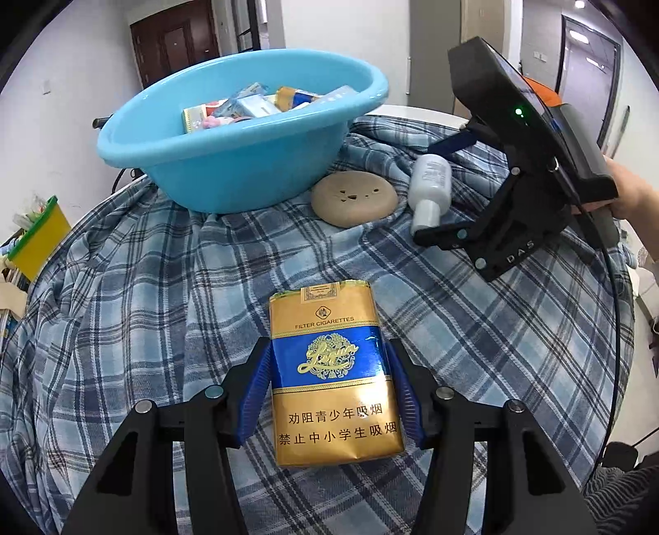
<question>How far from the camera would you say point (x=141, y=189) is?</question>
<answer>That's 28.4 cm.</answer>
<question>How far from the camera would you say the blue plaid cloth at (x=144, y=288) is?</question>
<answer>That's 16.7 cm.</answer>
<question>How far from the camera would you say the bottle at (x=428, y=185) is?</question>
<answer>That's 19.0 cm.</answer>
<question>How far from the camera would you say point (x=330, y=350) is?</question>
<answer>That's 10.6 cm.</answer>
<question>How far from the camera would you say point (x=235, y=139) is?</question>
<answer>That's 11.8 cm.</answer>
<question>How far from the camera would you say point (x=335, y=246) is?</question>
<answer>That's 19.0 cm.</answer>
